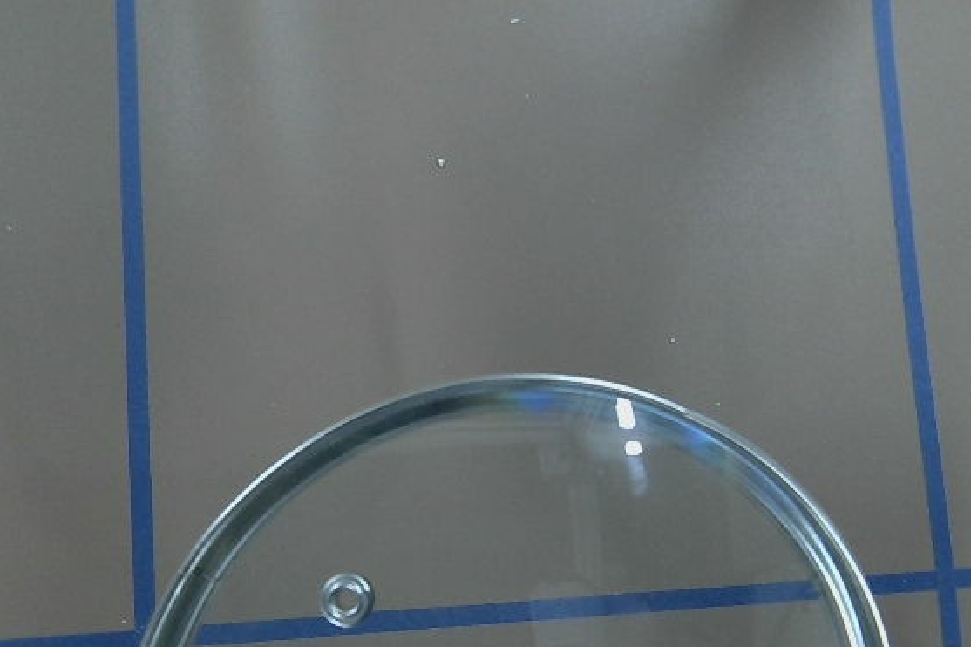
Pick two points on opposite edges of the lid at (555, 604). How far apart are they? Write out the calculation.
Actual span ~ 18.1 cm
Edges: (162, 604), (872, 604)
Span in the image = 872 - 162 = 710 px
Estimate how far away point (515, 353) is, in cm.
41.0
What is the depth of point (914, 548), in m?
0.42
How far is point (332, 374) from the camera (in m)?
0.40
